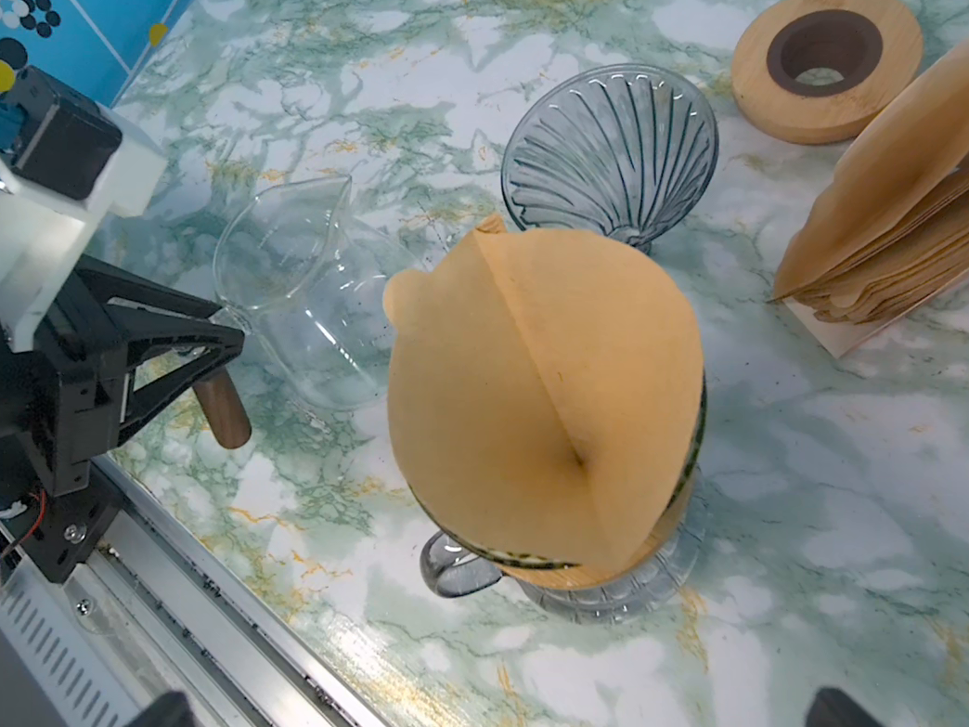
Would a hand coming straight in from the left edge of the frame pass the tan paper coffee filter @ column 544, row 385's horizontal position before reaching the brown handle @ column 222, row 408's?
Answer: No.
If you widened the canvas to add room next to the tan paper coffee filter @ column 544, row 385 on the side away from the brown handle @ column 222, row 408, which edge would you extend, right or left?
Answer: Right.
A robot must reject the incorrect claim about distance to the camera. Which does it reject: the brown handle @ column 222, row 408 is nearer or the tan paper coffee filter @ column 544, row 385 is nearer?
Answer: The brown handle is nearer.
